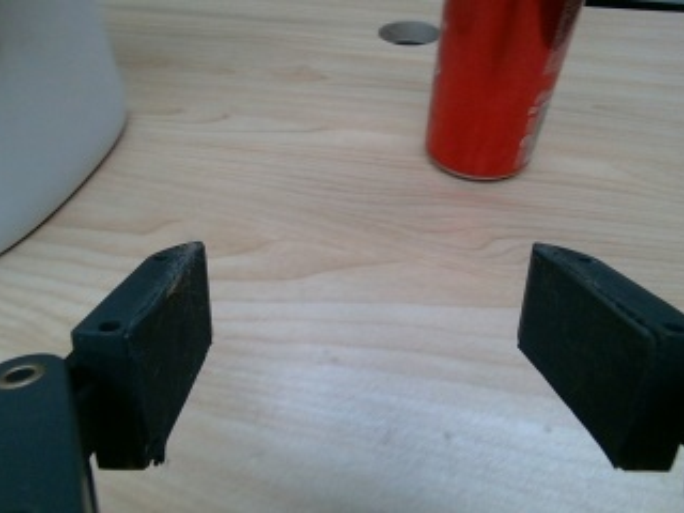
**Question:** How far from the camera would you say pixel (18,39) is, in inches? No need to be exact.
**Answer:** 7

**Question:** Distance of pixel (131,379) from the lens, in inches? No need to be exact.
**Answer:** 3

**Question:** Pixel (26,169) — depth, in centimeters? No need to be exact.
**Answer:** 20

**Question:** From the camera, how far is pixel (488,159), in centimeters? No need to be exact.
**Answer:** 23

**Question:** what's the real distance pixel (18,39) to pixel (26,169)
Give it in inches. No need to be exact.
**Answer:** 2

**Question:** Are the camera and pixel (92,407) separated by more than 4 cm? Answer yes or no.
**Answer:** yes

